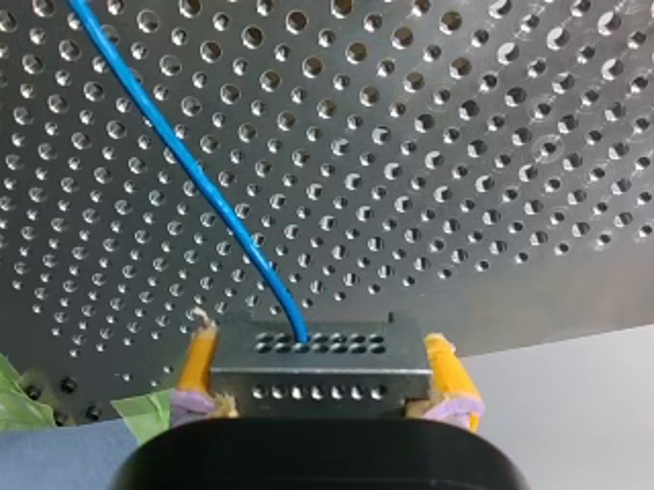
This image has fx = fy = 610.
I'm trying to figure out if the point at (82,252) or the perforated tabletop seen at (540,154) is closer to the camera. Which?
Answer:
The perforated tabletop seen at (540,154) is closer.
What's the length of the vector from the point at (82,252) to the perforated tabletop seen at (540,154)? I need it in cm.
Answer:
My estimate is 24.9 centimetres.
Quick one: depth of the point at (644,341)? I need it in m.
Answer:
The depth is 0.370 metres.
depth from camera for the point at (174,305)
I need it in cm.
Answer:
Its depth is about 36.5 centimetres.
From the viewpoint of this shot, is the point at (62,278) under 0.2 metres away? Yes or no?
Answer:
No
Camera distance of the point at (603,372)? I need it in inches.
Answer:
15.3 inches.
